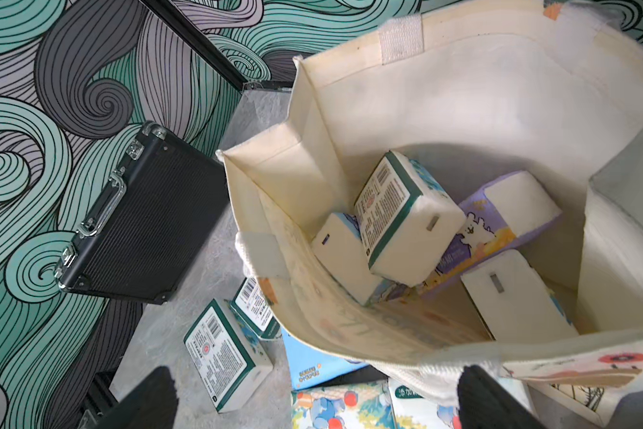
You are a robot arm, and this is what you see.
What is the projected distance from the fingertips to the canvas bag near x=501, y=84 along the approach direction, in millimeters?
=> approximately 255 mm
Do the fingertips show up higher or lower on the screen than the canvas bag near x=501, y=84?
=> lower
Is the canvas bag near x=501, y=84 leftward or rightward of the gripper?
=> right
